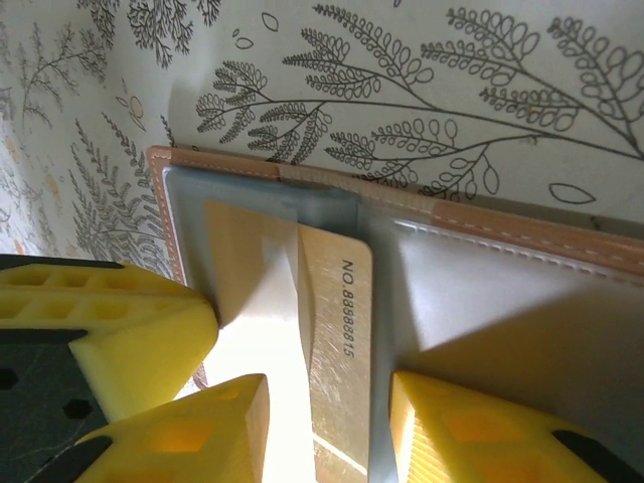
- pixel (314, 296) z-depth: 9.3 cm
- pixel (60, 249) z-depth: 25.9 cm
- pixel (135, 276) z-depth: 12.6 cm
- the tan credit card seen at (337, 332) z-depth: 9.3 cm
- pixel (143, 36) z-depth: 11.9 cm
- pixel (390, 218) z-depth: 7.9 cm
